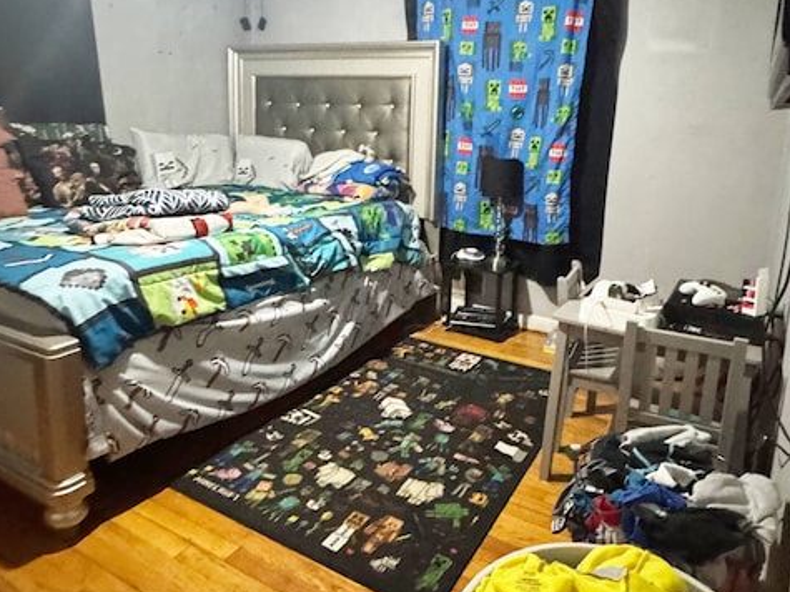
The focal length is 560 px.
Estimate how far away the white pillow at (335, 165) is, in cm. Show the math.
Edges: (302, 183), (354, 149)
Real size ~ 37.8 cm
Size in the image = sqrt((354 - 302)**2 + (183 - 149)**2) = 62 px
Depth = focal length * real size / size in the image = 560 * 37.8 / 62 = 341.4 cm
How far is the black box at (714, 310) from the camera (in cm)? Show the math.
Edges: (660, 309), (766, 325)
Real size ~ 33.5 cm
Size in the image = sqrt((766 - 660)**2 + (325 - 309)**2) = 107 px
Depth = focal length * real size / size in the image = 560 * 33.5 / 107 = 175.3 cm
